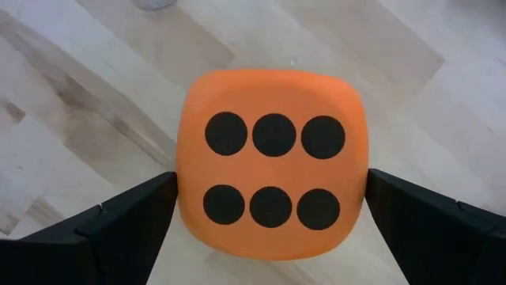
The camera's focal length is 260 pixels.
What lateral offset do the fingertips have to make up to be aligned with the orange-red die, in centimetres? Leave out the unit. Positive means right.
-0.3
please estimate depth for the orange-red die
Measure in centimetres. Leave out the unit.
10.2
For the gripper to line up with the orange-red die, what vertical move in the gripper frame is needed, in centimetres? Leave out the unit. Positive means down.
-1.1
